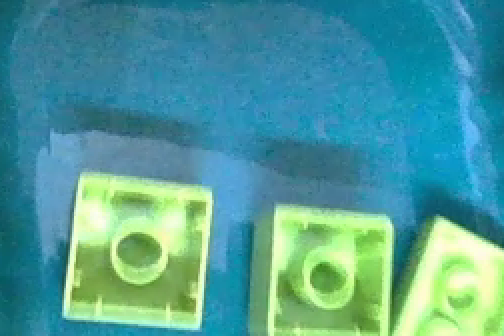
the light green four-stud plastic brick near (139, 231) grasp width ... 3 centimeters
